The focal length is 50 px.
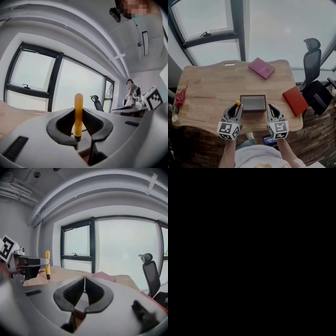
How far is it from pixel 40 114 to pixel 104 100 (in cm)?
212.3

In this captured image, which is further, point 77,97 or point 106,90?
point 106,90

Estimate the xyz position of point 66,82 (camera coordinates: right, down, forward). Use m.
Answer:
(-0.379, -0.032, 1.025)

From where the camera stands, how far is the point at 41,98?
2.237 ft

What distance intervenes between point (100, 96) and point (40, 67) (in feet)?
6.365

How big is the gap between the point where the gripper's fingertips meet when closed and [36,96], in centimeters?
96.4

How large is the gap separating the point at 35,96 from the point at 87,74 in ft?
4.382

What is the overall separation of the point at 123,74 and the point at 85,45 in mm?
2100

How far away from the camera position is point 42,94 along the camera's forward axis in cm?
67.8

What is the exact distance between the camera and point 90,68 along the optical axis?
4.664ft

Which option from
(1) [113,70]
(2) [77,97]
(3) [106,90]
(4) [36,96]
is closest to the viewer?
(2) [77,97]

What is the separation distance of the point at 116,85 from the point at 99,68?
1604 mm

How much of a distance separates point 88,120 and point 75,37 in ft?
3.866

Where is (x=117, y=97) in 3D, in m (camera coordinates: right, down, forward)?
(1.629, 0.645, 2.208)

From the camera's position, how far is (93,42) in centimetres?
78.4

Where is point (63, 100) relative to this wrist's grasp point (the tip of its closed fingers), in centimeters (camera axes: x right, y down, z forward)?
(-42.2, 29.9, 86.7)

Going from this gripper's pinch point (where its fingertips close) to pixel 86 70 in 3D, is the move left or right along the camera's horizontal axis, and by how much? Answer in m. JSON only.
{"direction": "right", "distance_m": 0.070}

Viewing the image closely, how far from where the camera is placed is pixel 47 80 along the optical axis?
78.6 centimetres

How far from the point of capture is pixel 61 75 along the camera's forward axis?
962mm

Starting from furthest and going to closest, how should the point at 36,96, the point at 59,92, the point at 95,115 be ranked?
the point at 59,92
the point at 36,96
the point at 95,115

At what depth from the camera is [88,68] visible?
4.507 ft

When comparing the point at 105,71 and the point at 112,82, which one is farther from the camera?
the point at 112,82

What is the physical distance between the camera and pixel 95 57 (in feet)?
3.670

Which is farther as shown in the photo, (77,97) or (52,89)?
(52,89)

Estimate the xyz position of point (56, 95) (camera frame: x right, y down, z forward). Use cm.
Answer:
(-55.4, 22.9, 87.8)

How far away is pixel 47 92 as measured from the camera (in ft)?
2.387

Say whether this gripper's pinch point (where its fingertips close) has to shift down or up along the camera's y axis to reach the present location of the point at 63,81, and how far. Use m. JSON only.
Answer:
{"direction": "up", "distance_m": 0.098}
